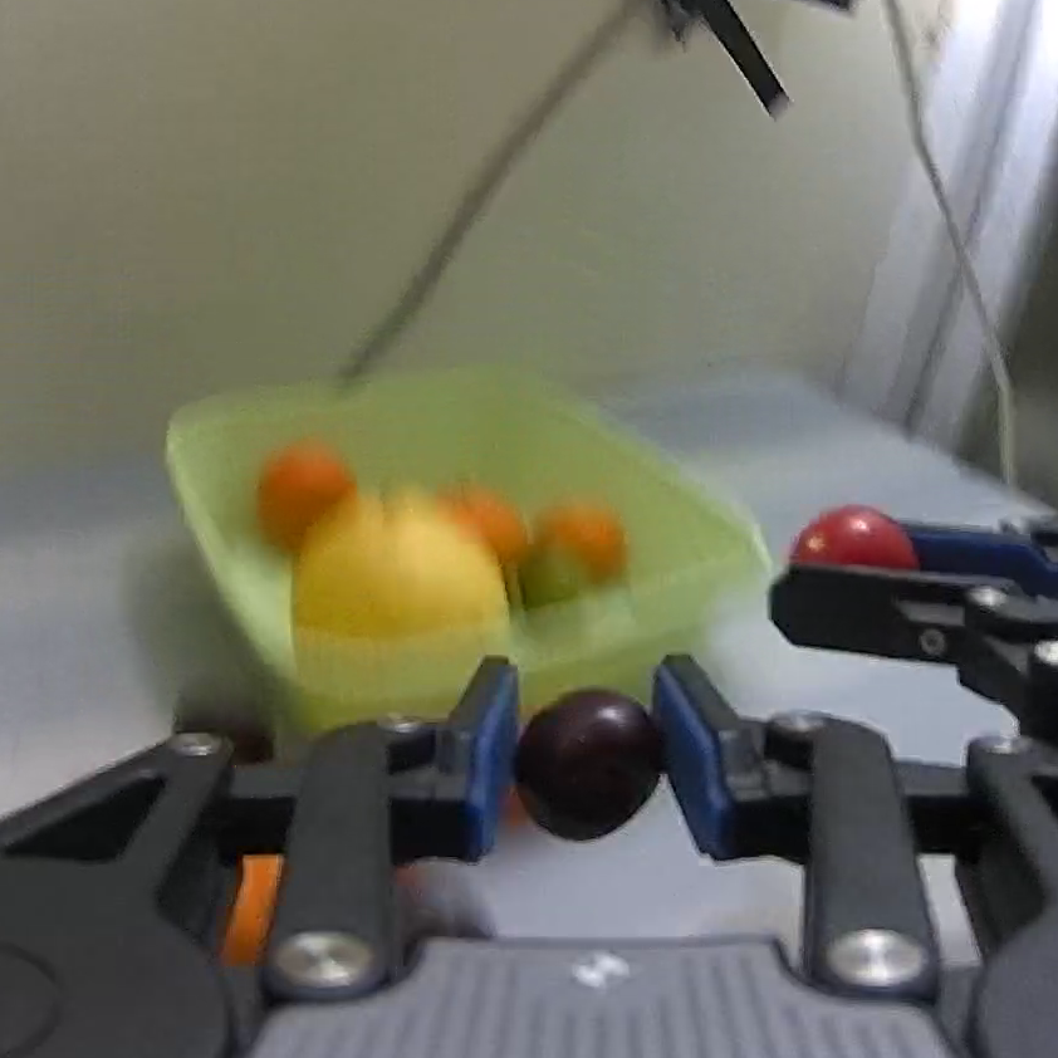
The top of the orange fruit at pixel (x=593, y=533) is 3.6cm above the table.
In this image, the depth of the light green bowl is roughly 41.8cm.
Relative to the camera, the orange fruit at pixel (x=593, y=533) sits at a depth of 35.4cm.
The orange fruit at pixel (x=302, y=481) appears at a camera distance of 34.1cm.
